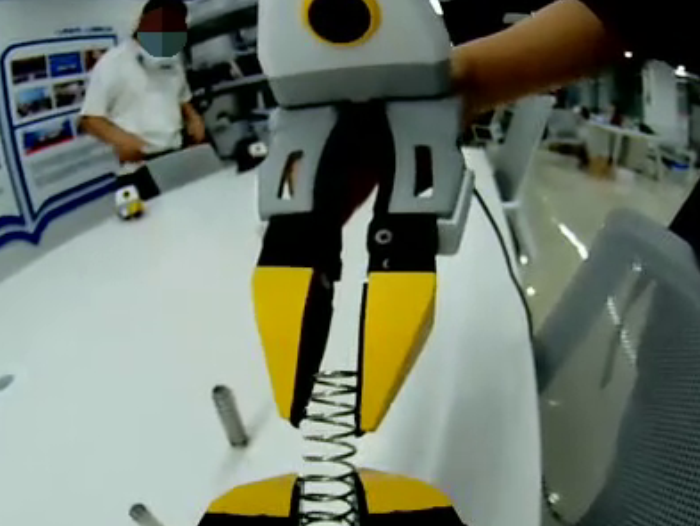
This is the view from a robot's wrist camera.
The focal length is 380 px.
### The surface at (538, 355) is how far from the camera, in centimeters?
34.9

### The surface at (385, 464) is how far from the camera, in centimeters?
23.9

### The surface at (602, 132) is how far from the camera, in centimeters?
415.3

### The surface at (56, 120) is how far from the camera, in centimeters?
171.5

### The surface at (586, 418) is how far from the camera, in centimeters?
25.4

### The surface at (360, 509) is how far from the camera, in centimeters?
7.8

